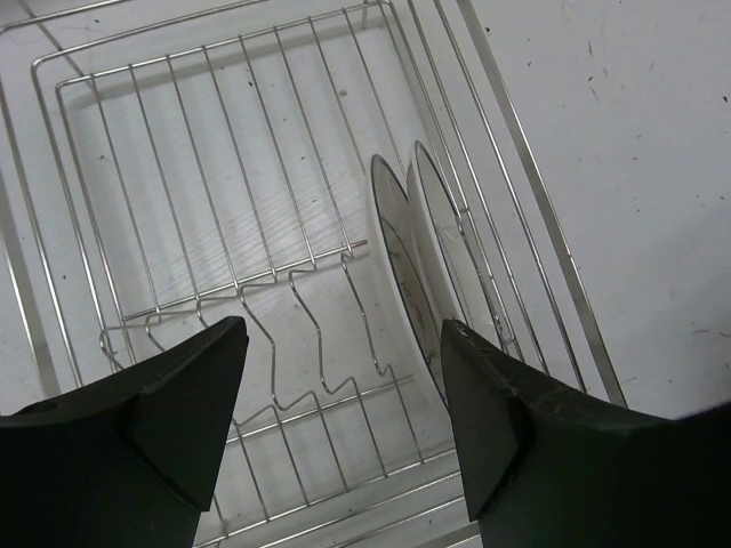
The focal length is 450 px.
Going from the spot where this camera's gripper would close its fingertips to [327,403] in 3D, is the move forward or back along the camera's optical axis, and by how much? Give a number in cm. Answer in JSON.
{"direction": "forward", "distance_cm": 20.5}

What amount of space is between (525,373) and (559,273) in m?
0.317

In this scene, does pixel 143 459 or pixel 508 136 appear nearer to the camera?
pixel 143 459

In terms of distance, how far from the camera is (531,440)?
72mm

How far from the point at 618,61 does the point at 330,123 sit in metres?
0.274

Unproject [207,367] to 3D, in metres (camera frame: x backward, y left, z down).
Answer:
(-0.114, 0.038, 0.023)

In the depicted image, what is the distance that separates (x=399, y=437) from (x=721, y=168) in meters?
0.377

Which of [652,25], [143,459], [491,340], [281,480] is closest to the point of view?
[143,459]

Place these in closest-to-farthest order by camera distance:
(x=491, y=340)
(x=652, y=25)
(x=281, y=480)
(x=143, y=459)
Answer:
(x=143, y=459), (x=281, y=480), (x=491, y=340), (x=652, y=25)

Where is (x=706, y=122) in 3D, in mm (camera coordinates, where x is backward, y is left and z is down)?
(-407, -321, -143)

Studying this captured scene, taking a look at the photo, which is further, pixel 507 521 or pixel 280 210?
pixel 280 210

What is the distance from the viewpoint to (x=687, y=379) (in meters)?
0.379

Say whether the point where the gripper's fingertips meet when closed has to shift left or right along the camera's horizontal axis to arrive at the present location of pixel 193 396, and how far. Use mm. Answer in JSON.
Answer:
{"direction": "left", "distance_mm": 33}

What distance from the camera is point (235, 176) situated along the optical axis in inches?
14.67

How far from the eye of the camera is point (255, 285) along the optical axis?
361mm

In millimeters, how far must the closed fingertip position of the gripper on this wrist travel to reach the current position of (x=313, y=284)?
218

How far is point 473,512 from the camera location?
107mm

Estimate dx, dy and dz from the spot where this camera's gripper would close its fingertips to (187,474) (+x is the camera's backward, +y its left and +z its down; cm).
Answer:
(4.8, 3.3, 2.8)

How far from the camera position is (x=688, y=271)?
1.279 feet

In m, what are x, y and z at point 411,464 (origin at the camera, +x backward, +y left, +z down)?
(-0.352, -0.043, 0.147)

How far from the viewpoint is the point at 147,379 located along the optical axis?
9.1 cm

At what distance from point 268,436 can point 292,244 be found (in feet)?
0.502

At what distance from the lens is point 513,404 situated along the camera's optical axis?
0.080 metres

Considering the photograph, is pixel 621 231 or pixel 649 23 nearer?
pixel 621 231

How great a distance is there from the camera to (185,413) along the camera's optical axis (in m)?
0.101

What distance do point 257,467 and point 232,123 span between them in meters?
0.280

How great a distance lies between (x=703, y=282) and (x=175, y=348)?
1.465ft
